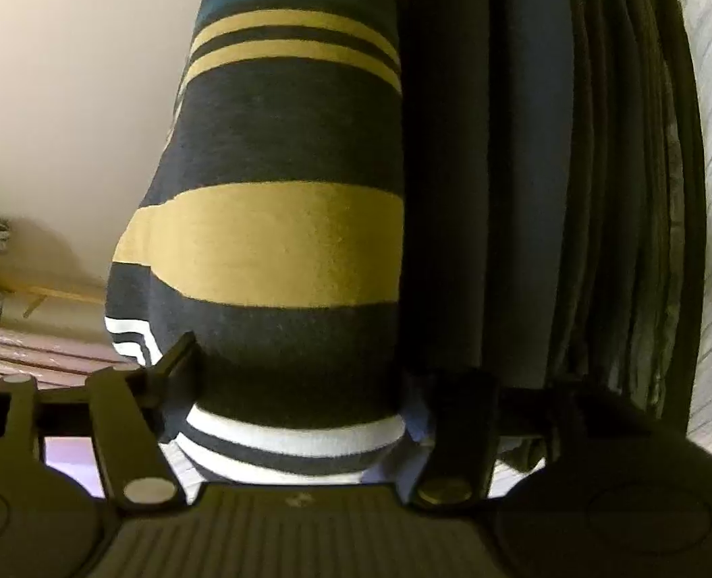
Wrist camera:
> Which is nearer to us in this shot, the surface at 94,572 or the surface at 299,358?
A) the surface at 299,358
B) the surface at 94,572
B) the surface at 94,572
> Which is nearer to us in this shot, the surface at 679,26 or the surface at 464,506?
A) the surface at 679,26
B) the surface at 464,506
B) the surface at 464,506
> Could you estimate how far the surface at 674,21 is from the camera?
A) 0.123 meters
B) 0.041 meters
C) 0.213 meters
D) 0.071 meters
C) 0.213 meters
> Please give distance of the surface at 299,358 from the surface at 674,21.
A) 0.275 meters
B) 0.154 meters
A) 0.275 meters
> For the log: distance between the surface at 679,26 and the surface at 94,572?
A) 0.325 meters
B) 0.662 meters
A) 0.325 meters
